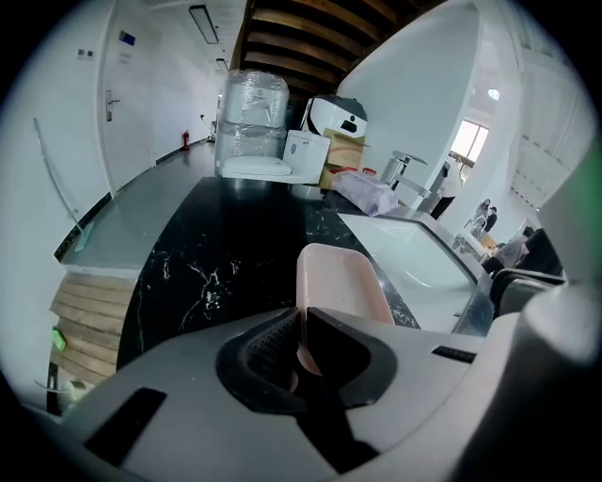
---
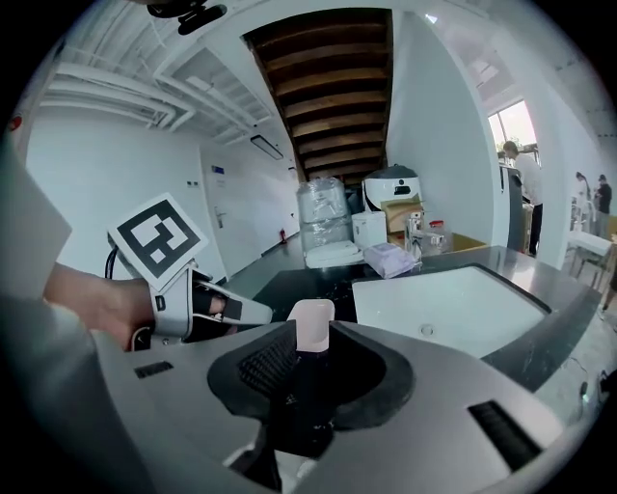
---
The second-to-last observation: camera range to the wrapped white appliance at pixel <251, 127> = 904 mm
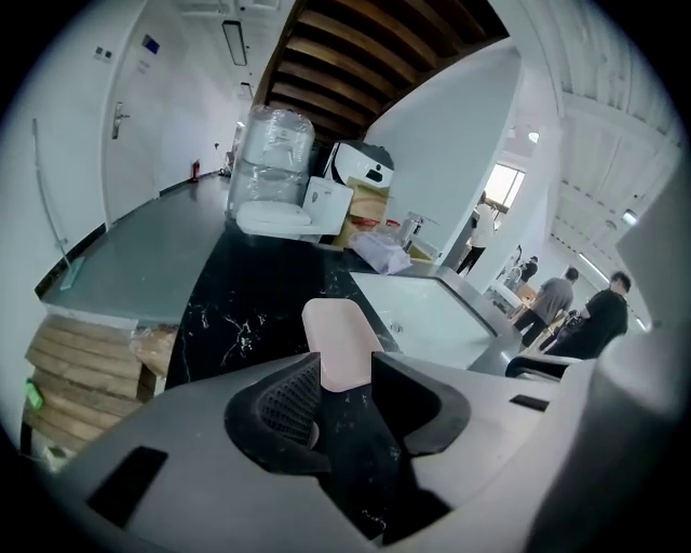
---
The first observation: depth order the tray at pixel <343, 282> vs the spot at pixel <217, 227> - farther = the spot at pixel <217, 227>
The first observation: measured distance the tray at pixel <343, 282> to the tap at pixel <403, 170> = 415 mm
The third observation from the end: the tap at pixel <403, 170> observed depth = 347 mm
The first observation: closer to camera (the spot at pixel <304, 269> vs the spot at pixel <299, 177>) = the spot at pixel <304, 269>
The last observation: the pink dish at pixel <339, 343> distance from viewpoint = 192 mm
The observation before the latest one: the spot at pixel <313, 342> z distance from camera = 217 mm
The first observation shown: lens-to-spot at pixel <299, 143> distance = 852 mm
